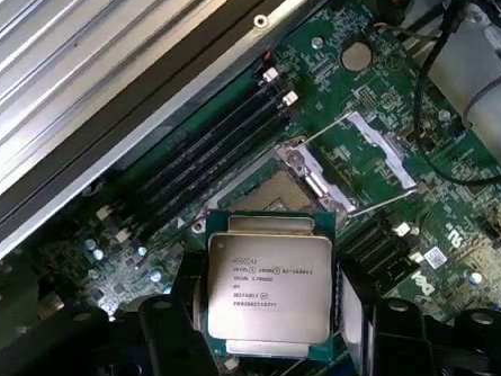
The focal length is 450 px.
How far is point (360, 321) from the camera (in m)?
0.111
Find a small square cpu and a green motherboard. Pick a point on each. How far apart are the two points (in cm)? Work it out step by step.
Small square cpu: pixel (271, 288), depth ≈ 13.8 cm
Green motherboard: pixel (449, 225), depth ≈ 30.7 cm
Gap in the image plane ≈ 13.9 cm
Depth gap = 30.7 − 13.8 = 16.9 cm
Straight-line distance = √(gap in the image plane² + depth gap²) = √(13.9² + 16.9²) = 21.9 cm
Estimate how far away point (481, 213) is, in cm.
30.6
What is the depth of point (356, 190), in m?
0.310
